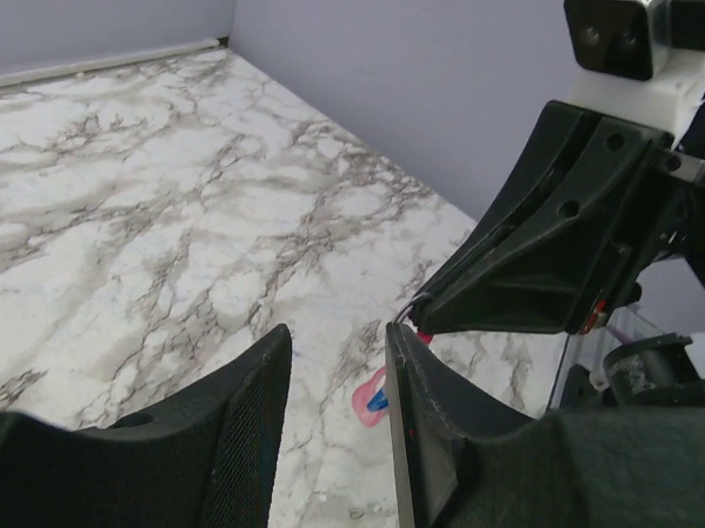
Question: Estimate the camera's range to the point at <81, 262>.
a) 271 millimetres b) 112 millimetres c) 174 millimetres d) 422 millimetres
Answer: d

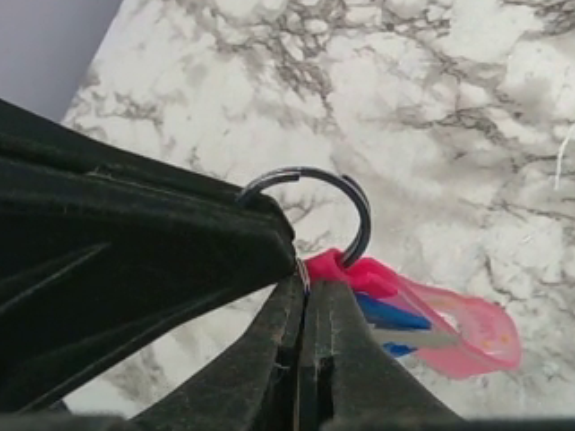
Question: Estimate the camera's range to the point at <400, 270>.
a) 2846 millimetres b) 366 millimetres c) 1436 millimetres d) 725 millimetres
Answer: b

